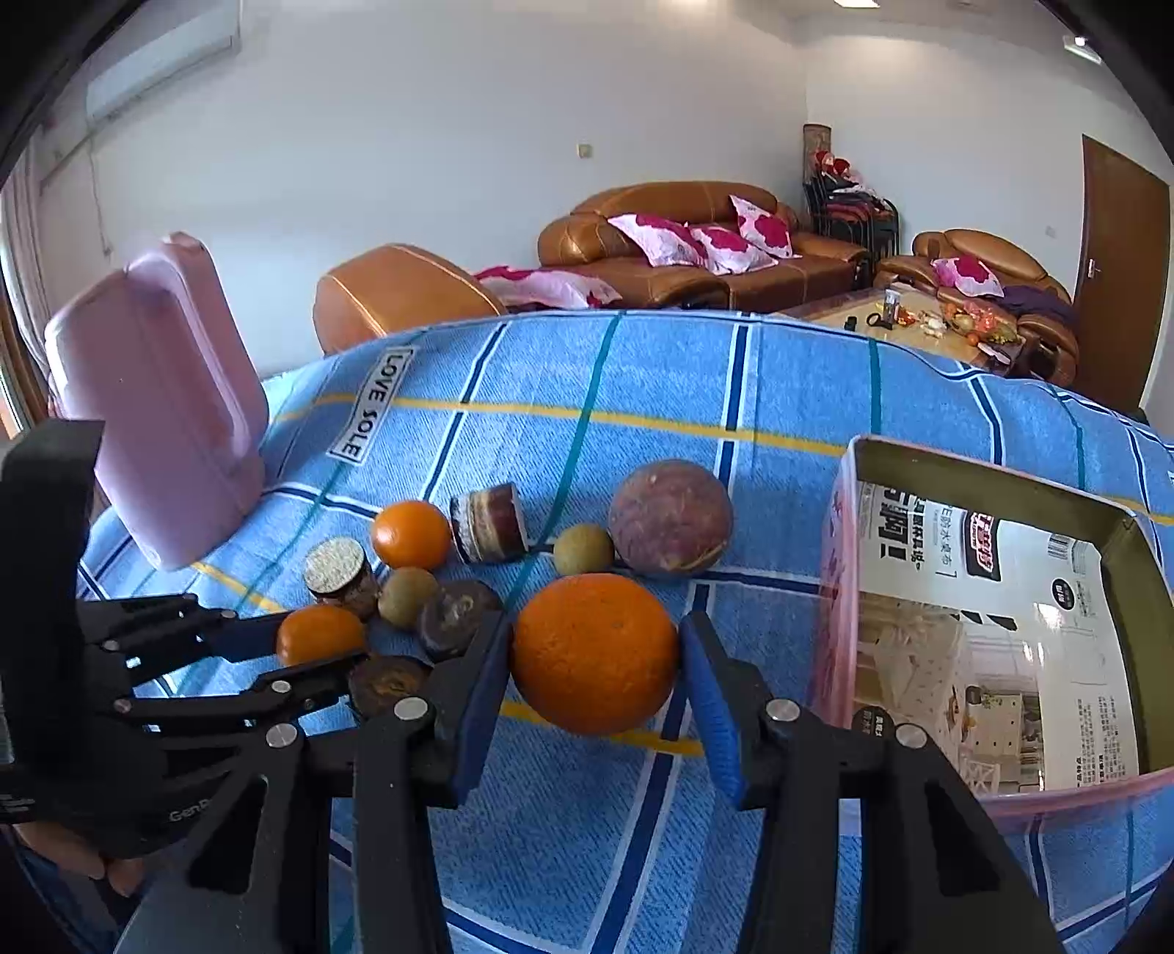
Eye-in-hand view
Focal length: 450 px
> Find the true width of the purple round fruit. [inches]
2.0
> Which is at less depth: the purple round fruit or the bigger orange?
bigger orange
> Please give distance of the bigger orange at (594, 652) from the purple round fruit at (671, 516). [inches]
2.9
